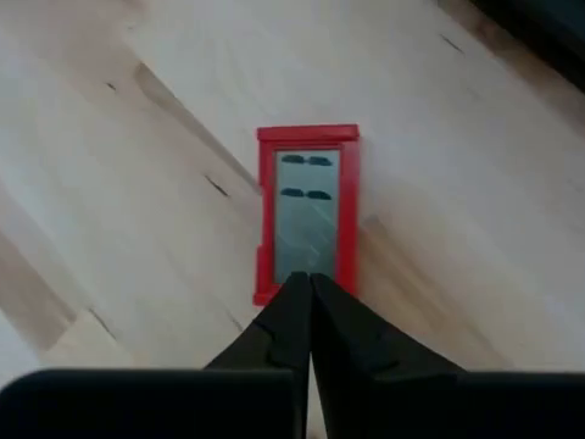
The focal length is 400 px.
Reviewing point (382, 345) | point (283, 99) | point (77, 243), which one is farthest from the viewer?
point (77, 243)

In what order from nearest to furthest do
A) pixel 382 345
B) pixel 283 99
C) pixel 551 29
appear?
pixel 382 345 → pixel 551 29 → pixel 283 99

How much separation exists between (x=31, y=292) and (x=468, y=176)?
7.53 inches

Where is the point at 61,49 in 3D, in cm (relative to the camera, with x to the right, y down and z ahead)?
(-10.4, -7.6, 17.2)

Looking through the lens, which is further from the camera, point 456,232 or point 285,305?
point 456,232

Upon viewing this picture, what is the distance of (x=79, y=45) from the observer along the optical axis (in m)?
0.170

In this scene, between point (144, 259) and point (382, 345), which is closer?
point (382, 345)

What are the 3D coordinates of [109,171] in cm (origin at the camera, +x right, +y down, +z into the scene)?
(-7.9, -2.1, 16.7)

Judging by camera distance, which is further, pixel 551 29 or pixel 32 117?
pixel 32 117

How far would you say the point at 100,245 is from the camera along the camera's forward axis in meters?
0.168

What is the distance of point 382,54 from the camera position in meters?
0.142

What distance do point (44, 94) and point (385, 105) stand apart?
150 mm

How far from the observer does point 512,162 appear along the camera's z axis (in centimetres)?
13.4

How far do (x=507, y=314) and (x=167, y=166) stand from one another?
0.448 ft

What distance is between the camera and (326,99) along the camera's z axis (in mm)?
147

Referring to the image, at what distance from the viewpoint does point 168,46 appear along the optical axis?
0.160m

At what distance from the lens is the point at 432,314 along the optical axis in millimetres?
140

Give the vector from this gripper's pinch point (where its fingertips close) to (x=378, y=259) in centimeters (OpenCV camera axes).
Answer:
(2.6, -0.5, 3.4)

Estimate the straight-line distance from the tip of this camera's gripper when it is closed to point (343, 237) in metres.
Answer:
0.028

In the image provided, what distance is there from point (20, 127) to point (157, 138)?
73 millimetres

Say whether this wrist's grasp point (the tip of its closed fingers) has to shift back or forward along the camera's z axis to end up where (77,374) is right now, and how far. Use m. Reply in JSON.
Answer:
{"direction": "back", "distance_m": 0.075}

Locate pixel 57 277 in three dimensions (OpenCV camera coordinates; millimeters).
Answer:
(-106, 26, 173)

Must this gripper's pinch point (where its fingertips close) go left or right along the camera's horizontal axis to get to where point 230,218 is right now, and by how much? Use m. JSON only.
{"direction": "left", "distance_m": 0.029}

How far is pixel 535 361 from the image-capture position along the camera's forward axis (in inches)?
5.24

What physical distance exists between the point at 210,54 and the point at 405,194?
93 mm

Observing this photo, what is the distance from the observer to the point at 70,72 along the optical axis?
0.560 feet

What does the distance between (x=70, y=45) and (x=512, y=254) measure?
19.7cm
